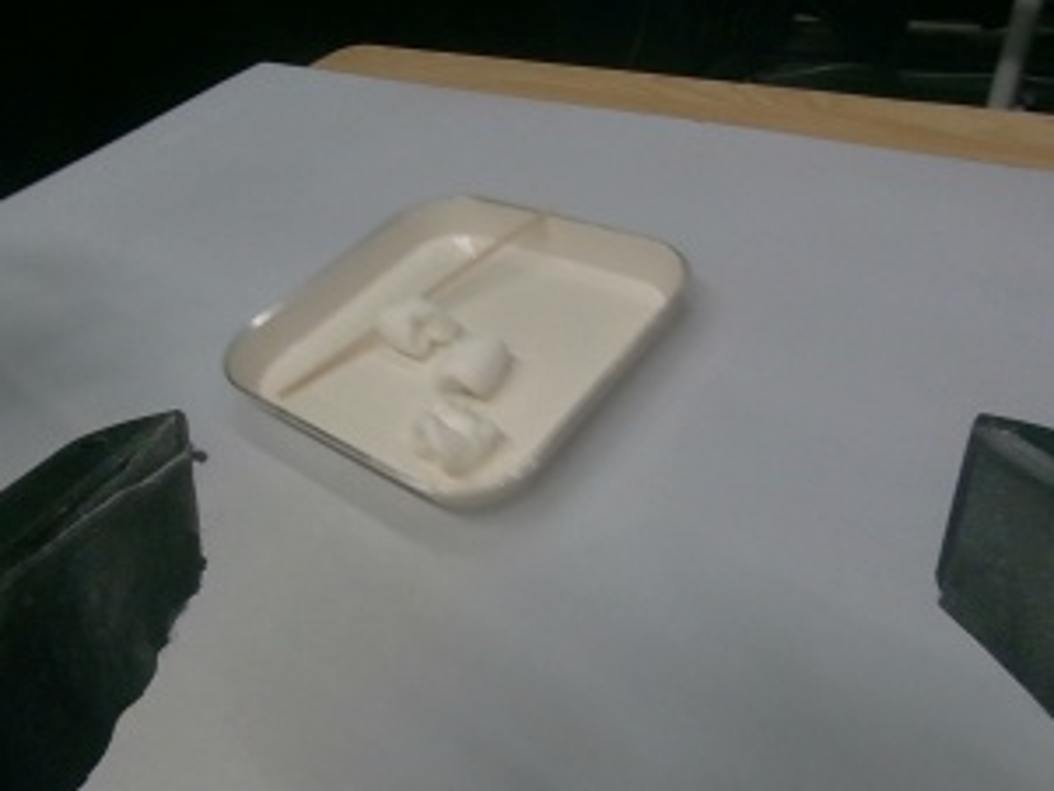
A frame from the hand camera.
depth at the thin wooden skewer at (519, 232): 35 cm.
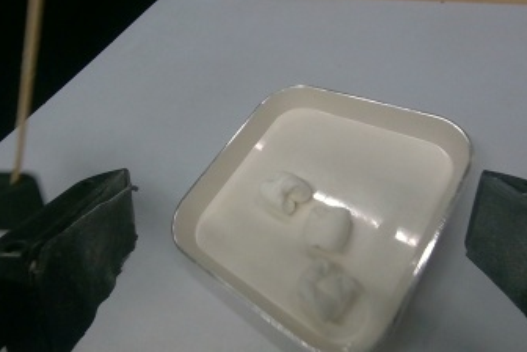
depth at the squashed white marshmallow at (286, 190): 22 cm.
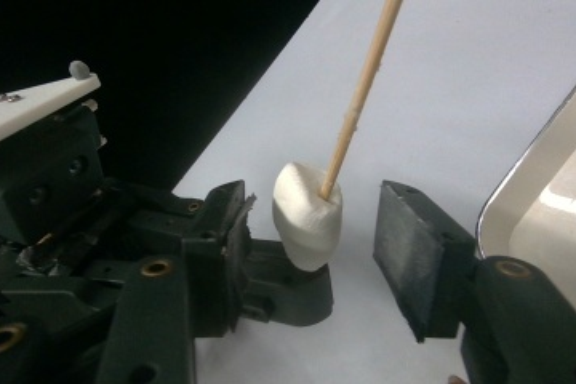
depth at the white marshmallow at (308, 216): 11 cm.
